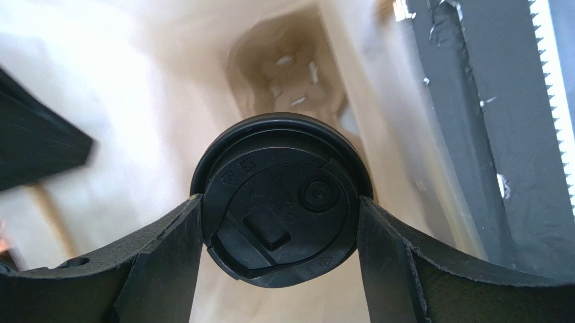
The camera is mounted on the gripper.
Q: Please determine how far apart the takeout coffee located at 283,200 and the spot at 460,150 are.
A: About 255 millimeters
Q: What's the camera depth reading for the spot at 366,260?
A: About 131 millimeters
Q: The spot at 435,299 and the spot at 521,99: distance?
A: About 302 millimeters
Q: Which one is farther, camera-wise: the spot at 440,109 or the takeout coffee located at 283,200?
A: The spot at 440,109
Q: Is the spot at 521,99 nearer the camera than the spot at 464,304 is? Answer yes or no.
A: No
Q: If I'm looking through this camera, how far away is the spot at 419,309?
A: About 80 millimeters
